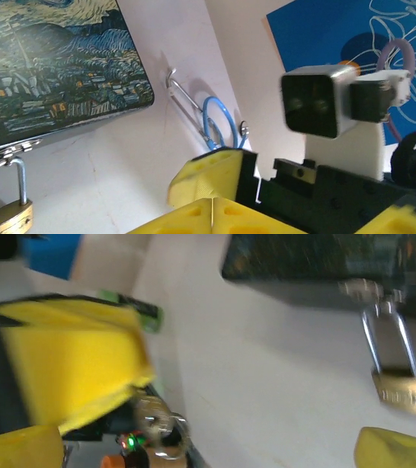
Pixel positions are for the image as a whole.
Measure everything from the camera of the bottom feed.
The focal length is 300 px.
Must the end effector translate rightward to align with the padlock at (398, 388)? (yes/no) yes
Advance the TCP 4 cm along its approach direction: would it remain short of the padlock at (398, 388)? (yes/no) yes
